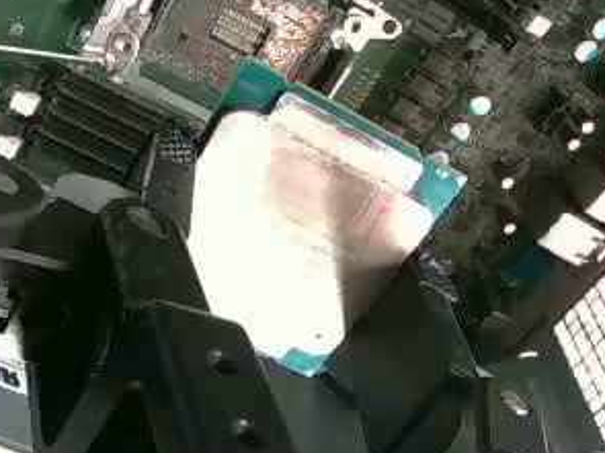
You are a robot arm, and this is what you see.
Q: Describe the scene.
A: A black gripper holds a shiny metal-topped processor with a green edge. Behind it is a circuit board with a metal socket area, slots and many small components. Bright light glares off the processor's top.
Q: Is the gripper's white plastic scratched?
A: The gripper is black, not white.
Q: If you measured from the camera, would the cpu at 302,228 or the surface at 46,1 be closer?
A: The cpu at 302,228.
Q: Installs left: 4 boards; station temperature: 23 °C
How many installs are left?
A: 4 boards
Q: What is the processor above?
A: The processor is above a circuit board with a metal socket area.
